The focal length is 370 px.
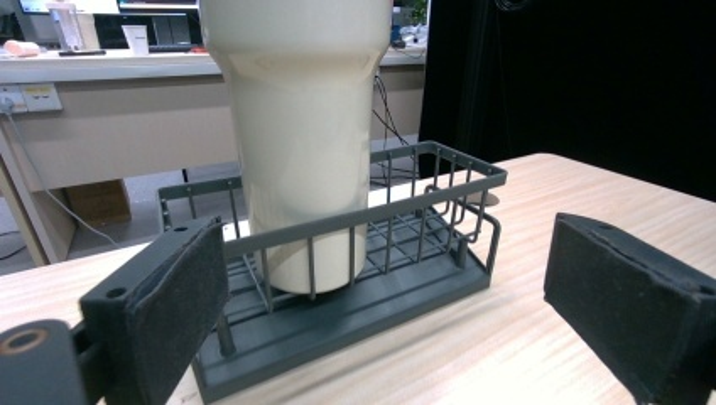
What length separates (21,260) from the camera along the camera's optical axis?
141.4 cm

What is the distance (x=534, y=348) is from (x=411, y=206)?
5.30 inches

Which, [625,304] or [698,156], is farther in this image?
[698,156]

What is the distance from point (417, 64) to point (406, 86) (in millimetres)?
112

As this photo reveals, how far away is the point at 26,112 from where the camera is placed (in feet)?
3.754

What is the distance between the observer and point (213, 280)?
0.290 feet

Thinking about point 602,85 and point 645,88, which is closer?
point 645,88

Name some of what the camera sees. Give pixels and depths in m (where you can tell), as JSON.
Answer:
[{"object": "wire basket", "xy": [406, 210]}, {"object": "tumbler", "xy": [294, 144], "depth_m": 0.186}]

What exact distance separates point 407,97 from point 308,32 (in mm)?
1684

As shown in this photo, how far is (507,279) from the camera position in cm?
32.4

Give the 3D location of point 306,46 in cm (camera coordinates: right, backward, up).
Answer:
(-2.2, -15.9, 6.8)

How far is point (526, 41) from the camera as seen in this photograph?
51.41 inches

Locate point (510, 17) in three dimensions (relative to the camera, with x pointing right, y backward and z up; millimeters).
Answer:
(561, -1337, 681)

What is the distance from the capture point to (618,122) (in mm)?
1087

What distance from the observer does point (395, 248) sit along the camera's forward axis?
312 millimetres

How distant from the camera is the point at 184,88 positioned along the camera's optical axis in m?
1.321

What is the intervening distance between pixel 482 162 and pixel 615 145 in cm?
108.3

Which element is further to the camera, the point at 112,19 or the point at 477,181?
the point at 112,19
